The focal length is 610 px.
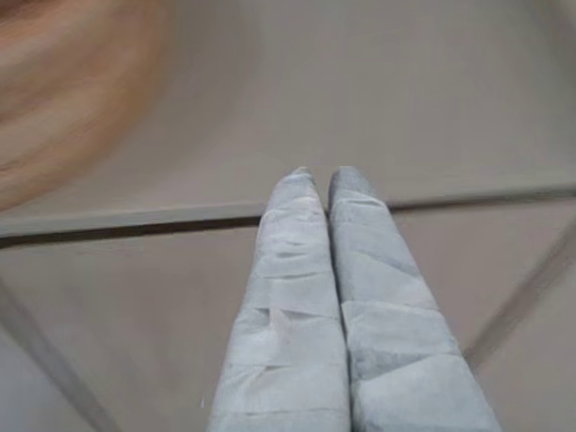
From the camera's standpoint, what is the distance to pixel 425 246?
423 millimetres

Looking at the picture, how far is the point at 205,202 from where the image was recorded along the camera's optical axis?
1.214ft

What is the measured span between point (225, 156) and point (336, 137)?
74mm

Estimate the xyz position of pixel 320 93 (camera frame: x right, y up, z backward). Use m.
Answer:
(0.023, 0.085, -0.422)

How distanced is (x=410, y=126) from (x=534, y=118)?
8.5 cm

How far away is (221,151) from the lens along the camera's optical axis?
39.2 centimetres

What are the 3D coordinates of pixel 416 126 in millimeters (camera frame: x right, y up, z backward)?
(85, 60, -409)

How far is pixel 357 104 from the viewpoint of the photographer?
0.42 m

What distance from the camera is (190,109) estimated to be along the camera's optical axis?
40.9 centimetres

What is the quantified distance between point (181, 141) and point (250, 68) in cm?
8.0

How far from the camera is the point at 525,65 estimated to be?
44.0 cm

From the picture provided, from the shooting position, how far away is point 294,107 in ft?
1.36

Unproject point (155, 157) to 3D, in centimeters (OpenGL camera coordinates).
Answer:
(-8.4, 3.7, -38.5)

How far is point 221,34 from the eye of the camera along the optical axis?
451 millimetres

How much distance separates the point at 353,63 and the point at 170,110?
136 mm

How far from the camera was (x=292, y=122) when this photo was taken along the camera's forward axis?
0.41m

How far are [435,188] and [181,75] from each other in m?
0.19

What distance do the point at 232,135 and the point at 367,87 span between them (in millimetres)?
102
